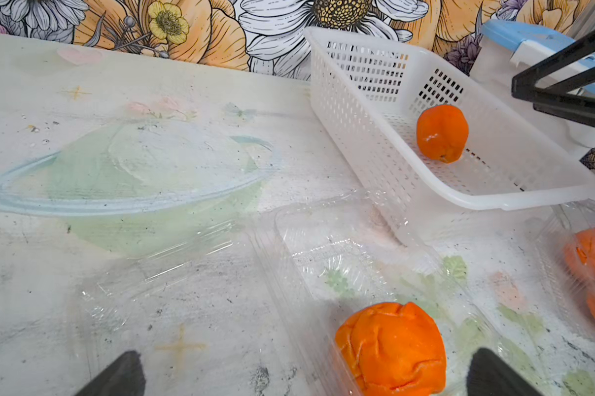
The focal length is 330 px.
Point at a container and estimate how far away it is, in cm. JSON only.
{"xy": [377, 80], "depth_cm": 55.3}
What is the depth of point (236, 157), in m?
0.372
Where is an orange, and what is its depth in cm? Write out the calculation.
Pixel: (391, 345)
Opposite edges: (355, 378), (439, 333)
Size in the image = sqrt((439 - 355)**2 + (378 - 333)**2) = 95 px
Physical size ~ 6.0 cm
Depth = focal length * physical size / size in the image = 330 * 6.0 / 95 = 20.8 cm
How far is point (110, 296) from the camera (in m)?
0.229
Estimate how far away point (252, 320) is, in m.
0.246
